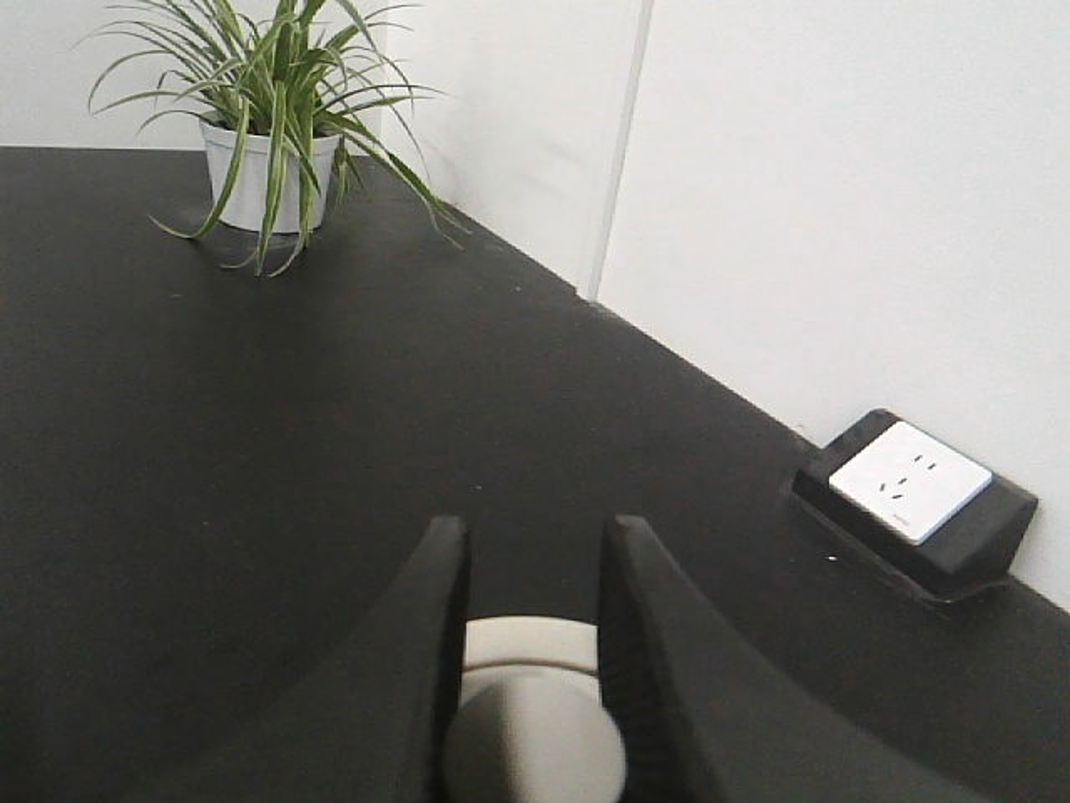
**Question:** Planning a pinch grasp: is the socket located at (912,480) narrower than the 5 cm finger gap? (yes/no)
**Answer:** no

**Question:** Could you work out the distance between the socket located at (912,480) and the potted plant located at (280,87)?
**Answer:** about 81.7 cm

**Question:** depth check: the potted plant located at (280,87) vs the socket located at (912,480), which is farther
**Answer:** the potted plant

